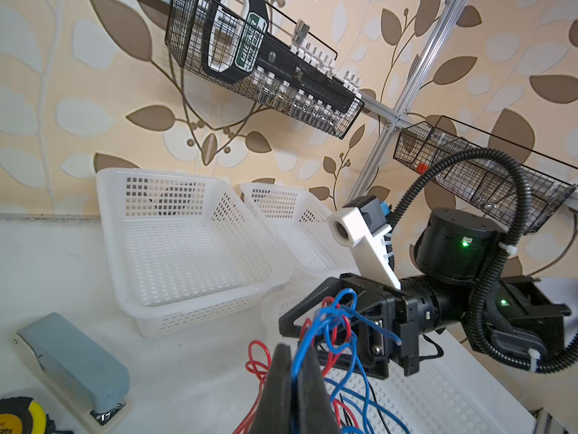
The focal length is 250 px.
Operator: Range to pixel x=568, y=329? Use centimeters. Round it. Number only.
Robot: 22
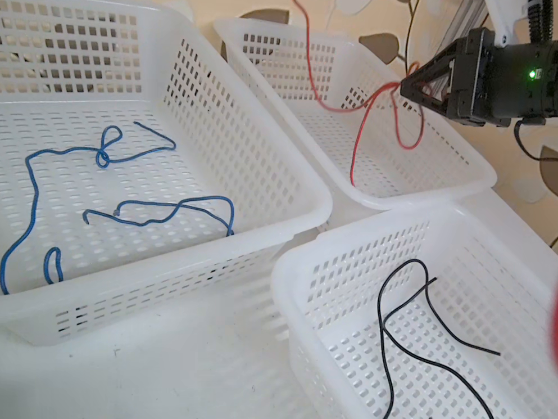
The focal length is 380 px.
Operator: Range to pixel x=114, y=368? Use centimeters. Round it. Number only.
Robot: 29
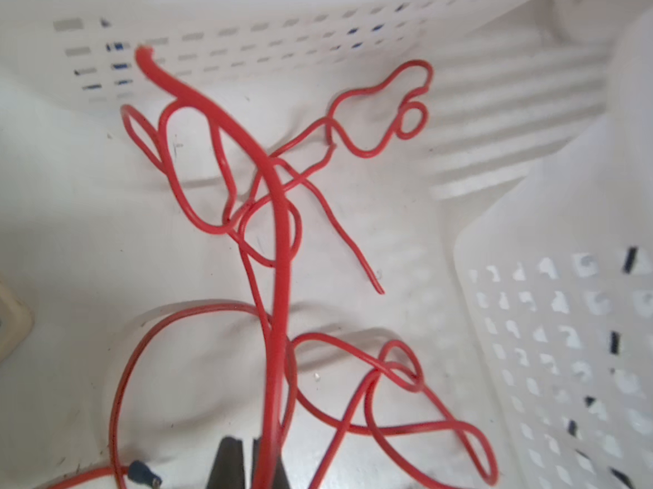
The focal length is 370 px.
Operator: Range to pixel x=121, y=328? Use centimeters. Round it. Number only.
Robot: 13
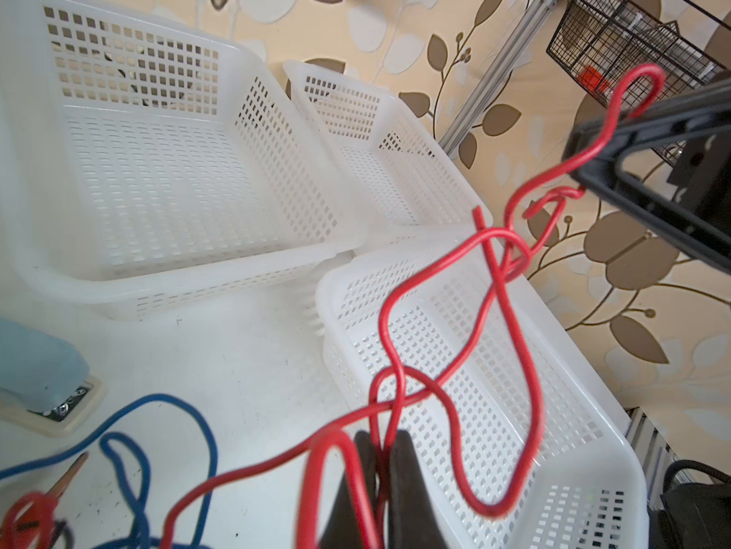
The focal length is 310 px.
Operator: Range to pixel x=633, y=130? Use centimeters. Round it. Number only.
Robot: 10
